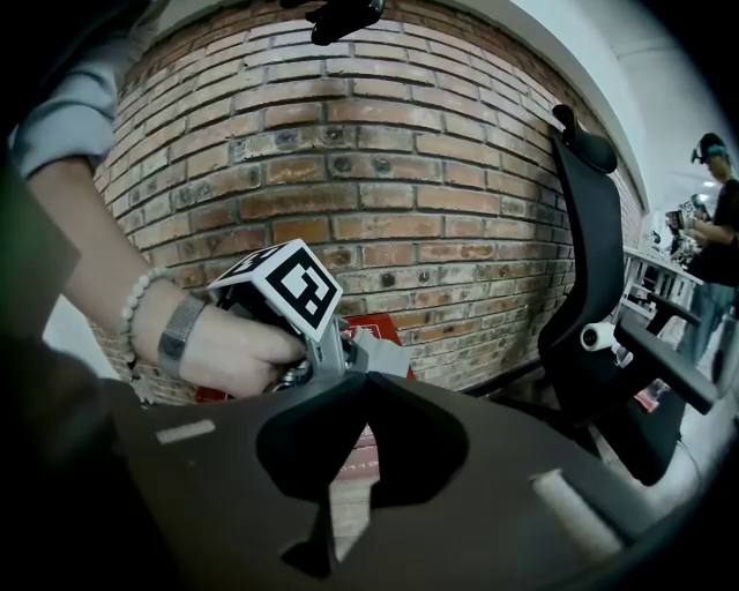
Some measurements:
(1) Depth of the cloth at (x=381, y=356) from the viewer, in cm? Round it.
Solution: 25 centimetres.
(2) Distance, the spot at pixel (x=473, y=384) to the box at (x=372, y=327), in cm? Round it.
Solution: 64 centimetres.
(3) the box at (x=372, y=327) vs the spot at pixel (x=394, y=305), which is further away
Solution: The spot at pixel (x=394, y=305).
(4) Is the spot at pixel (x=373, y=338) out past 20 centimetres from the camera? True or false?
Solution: True.
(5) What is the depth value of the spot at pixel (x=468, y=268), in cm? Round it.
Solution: 42 centimetres.
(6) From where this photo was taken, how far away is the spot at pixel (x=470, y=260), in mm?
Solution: 409 millimetres.
